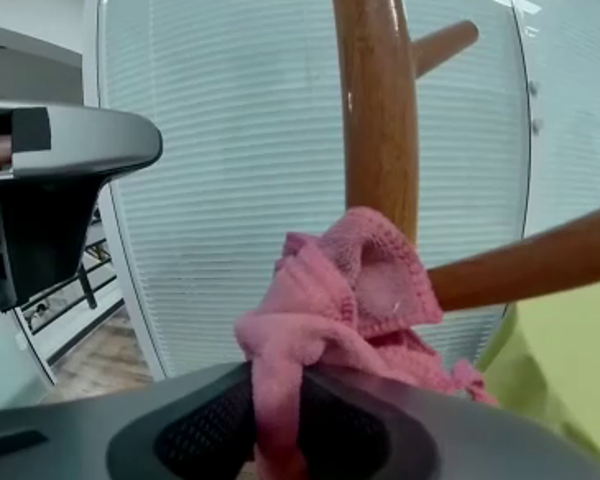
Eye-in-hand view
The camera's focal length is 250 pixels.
Q1. From where the camera is, is the cloth at (341,316) the more distant one compared to the surface at (176,265)? Write 1 for yes and 0 for no.
A1. 0

Q2. Give the 3D distance separating the cloth at (341,316) and the curved pole at (372,71). Use cm. No need to be exact.
A2. 12 centimetres.

Q3. How far into the scene is the surface at (405,324), counting from the camera? Use cm. No need to be exact.
A3. 10 centimetres.

Q4. Depth of the curved pole at (372,71) from the viewer? Use cm. No need to be exact.
A4. 11 centimetres.

Q5. Can you tell how far the surface at (161,209) is from the camera? Use cm. No need to be exact.
A5. 55 centimetres.

Q6. What's the camera depth reading for the surface at (298,392)? Use cm. No need to be exact.
A6. 9 centimetres.

Q7. Looking at this photo, what's the depth of the surface at (349,367)? Use cm. No need to be exact.
A7. 9 centimetres.

Q8. I'd like the distance from the camera to the surface at (86,349). Use cm. No need to be exact.
A8. 113 centimetres.

